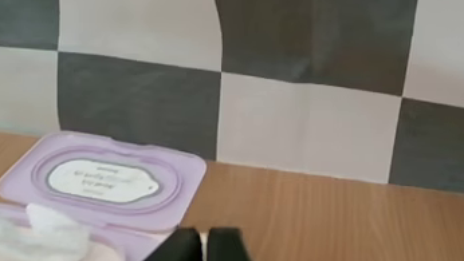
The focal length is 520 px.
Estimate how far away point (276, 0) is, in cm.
39.9
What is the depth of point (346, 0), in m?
0.38
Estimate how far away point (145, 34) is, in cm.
45.2
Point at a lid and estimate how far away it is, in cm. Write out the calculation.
Pixel: (98, 180)
Edges: (14, 165), (190, 198)
Size in the image = √((190 − 14)² + (198 − 165)²) = 179 px
Physical size ≈ 10.8 cm
Depth = focal length × physical size ÷ size in the image = 520 × 10.8 ÷ 179 = 31.4 cm
